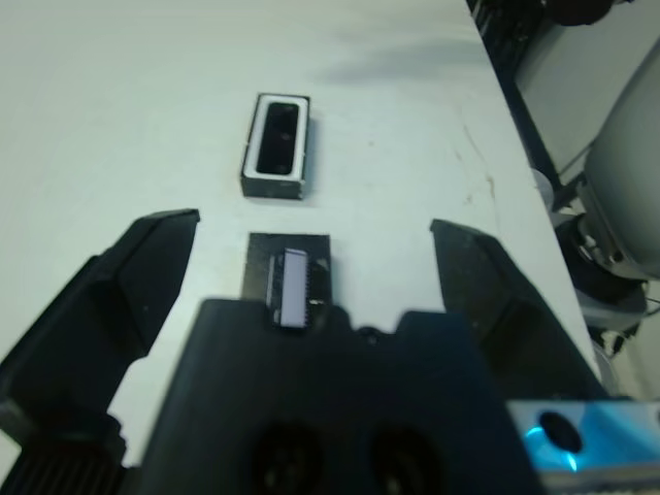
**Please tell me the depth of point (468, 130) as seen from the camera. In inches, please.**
11.7 inches.

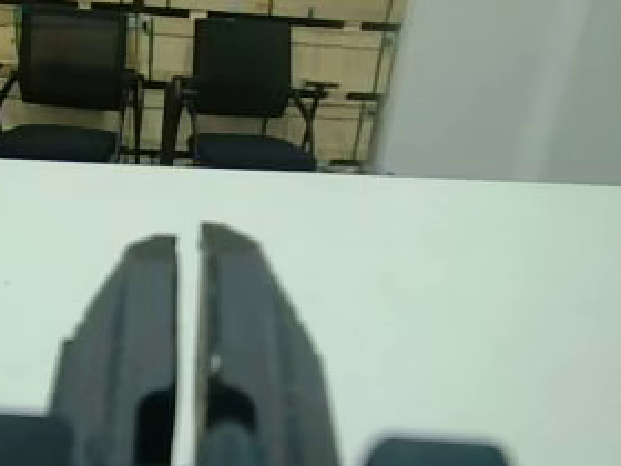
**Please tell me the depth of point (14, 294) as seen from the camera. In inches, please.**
13.9 inches.

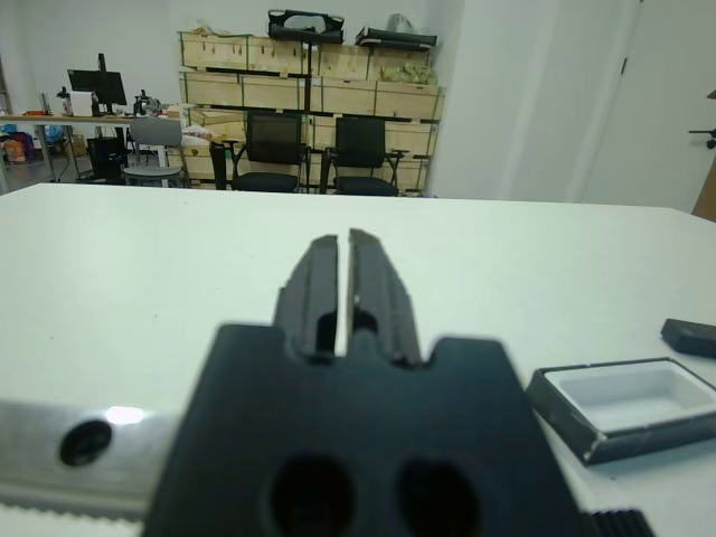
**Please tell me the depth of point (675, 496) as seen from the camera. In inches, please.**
5.8 inches.

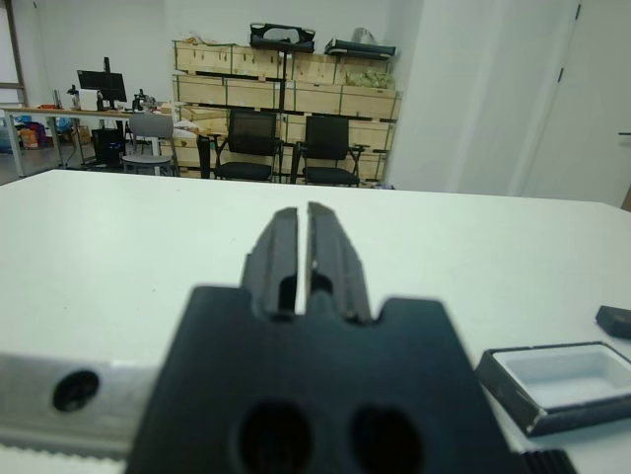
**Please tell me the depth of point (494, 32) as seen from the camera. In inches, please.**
98.4 inches.

